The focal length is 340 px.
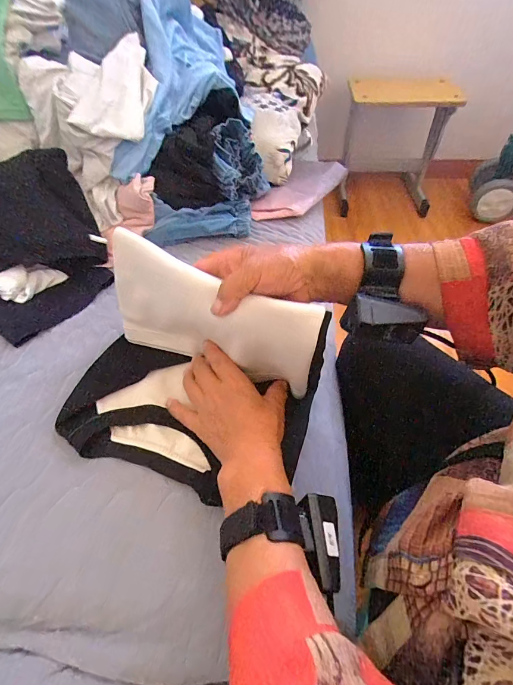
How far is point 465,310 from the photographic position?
30.7cm

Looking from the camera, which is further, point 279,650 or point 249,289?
point 249,289

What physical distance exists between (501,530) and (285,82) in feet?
3.17

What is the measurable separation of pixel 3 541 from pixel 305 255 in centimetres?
35.9

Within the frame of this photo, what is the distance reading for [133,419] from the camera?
380mm

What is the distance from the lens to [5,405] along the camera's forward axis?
39.0 centimetres

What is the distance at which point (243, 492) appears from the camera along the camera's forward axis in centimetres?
26.8

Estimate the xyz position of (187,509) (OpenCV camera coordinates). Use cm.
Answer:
(-6.4, 15.5, 31.9)

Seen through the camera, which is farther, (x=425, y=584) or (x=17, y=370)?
(x=17, y=370)

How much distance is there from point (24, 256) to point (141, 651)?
0.51 m

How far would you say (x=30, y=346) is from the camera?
44.9cm

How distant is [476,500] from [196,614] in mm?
237

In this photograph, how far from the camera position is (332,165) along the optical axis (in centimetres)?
73.0

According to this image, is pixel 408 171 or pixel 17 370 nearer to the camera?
pixel 17 370

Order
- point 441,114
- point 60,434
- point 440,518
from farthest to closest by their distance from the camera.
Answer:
1. point 441,114
2. point 60,434
3. point 440,518

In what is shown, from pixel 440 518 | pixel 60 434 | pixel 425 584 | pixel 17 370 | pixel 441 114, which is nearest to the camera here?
pixel 425 584

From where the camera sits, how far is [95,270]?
0.54 metres

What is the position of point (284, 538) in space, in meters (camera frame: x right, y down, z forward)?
(0.019, 0.136, 0.239)

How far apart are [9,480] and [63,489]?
5.4 cm

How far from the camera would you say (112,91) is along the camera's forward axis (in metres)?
0.52

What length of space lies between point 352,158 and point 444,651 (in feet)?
4.89

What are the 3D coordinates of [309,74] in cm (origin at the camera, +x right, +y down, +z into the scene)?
(13.4, -67.5, 86.6)

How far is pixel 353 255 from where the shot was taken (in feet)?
0.99
